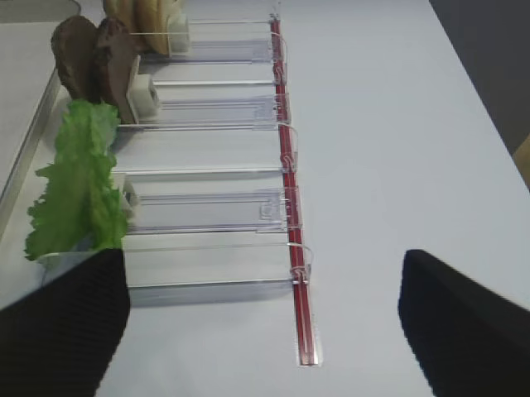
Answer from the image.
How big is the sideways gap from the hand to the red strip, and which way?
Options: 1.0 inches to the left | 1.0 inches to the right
1.0 inches to the right
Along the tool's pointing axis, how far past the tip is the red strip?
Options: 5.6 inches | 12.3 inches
5.6 inches
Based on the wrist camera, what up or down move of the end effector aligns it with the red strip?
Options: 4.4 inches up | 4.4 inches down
4.4 inches down
